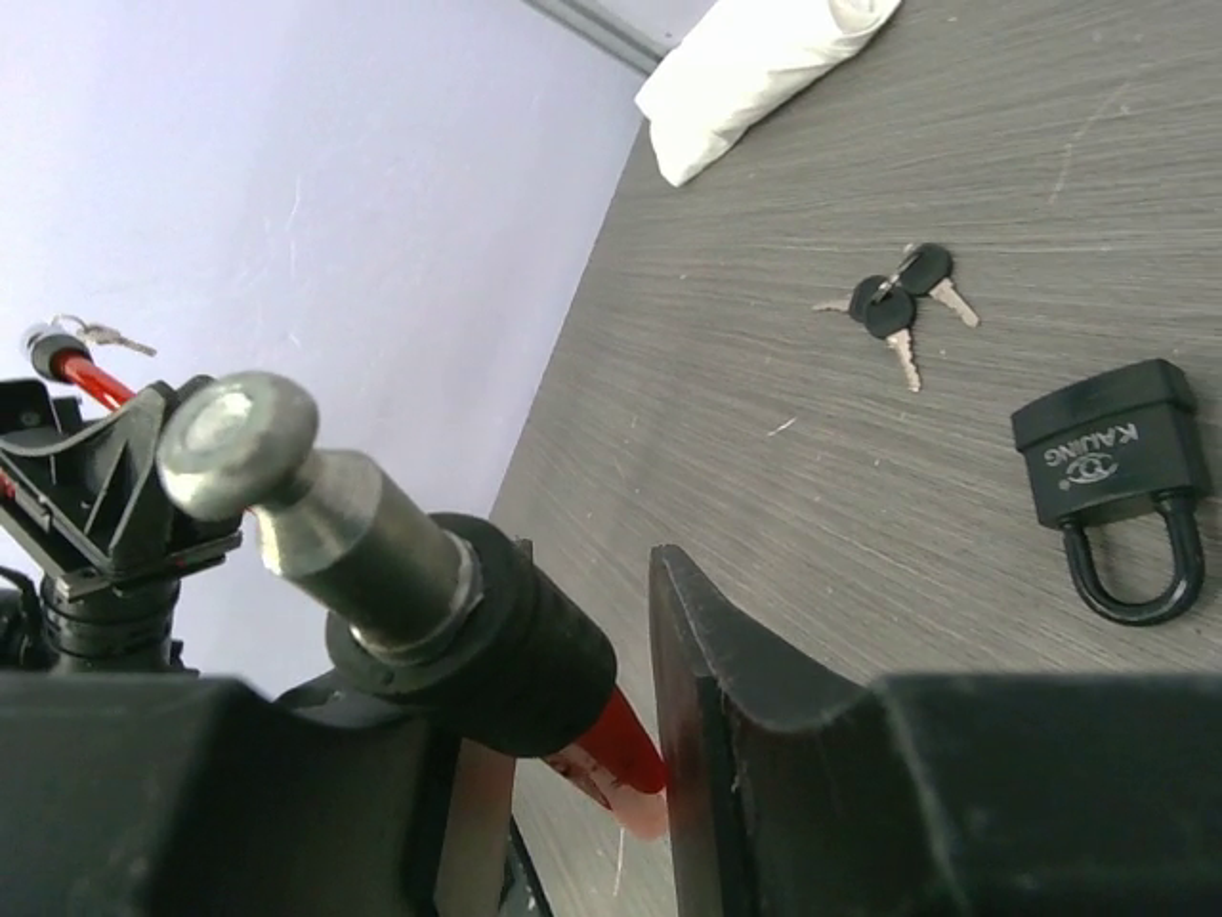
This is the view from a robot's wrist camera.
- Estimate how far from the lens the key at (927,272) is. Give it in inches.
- 15.1 inches
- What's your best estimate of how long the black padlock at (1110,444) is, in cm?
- 8.7 centimetres
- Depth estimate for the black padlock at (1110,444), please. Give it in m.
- 0.262 metres
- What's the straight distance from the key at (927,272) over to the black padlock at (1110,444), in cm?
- 15.4 centimetres
